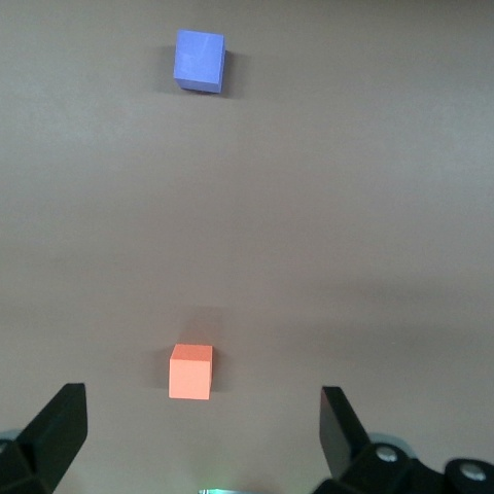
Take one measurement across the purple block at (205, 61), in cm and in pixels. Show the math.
True size ≈ 6.5 cm
Opposite edges: (174, 58), (224, 64)
Size in pixels = √((224 - 174)² + (64 - 58)²) = 50 px
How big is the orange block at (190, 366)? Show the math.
True size ≈ 8.3 cm
Opposite edges: (189, 398), (192, 344)
Size in pixels = √((192 - 189)² + (398 - 344)²) = 54 px
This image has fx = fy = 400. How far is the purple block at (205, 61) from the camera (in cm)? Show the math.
Distance from the camera = focal length · true size / size in pixels = 400 · 6.5 / 50 = 52.0 cm
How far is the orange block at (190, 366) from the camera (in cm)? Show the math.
Distance from the camera = focal length · true size / size in pixels = 400 · 8.3 / 54 = 61.5 cm
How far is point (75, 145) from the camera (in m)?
0.59
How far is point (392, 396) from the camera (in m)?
0.67
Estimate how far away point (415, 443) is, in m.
0.68
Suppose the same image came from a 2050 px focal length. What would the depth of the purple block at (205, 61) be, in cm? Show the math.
Distance from the camera = focal length · true size / size in pixels = 2050 · 6.5 / 50 = 266.5 cm
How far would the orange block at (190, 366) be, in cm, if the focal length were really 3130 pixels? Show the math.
Distance from the camera = focal length · true size / size in pixels = 3130 · 8.3 / 54 = 481.1 cm
